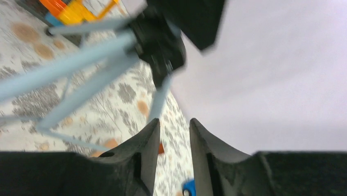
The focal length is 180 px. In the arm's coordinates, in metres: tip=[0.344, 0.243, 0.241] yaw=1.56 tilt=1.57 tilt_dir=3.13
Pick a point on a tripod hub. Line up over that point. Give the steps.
Tripod hub: at (159, 44)
Spot straight below the gripper: (55, 175)
Error right in the image ≈ -0.048 m (measured in the arm's xy plane; from this camera angle, the point appears right of the landing spot)
Error up in the image ≈ 0.028 m
Image right, in the arm's axes = (cos(yaw), sin(yaw)) = (cos(1.56), sin(1.56)) = (0.011, 1.000)
Image up, in the arm's axes = (-sin(yaw), cos(yaw)) = (-1.000, 0.011)
Move = error right × image right + error up × image up = -0.048 × (0.011, 1.000) + 0.028 × (-1.000, 0.011) = (-0.029, -0.048) m
Goal = tip + move = (0.344, 0.243) + (-0.029, -0.048) = (0.315, 0.195) m
Length of the move = √((-0.029)² + (-0.048)²) = 0.056 m
Lined up to begin with (within 0.02 m)? 0.056 ≥ 0.02, so no
